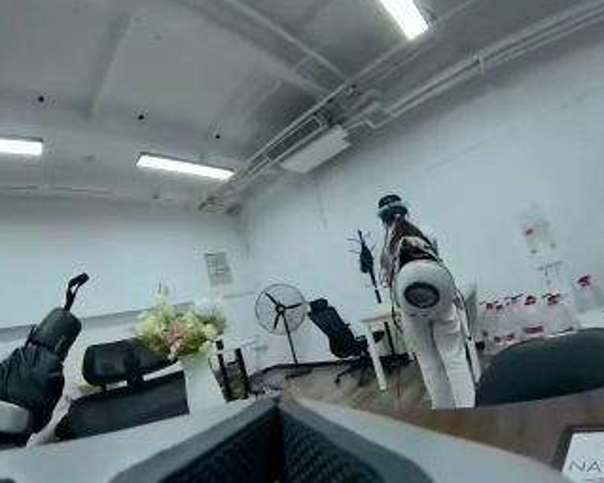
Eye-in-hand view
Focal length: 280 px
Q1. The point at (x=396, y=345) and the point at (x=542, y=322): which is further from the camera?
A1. point at (x=396, y=345)

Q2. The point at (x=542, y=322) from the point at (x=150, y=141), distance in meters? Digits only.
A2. 4.15

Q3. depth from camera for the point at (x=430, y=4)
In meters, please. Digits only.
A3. 2.43

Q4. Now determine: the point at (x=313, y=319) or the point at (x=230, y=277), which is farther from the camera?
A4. point at (x=230, y=277)

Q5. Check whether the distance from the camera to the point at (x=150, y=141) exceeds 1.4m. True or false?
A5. True

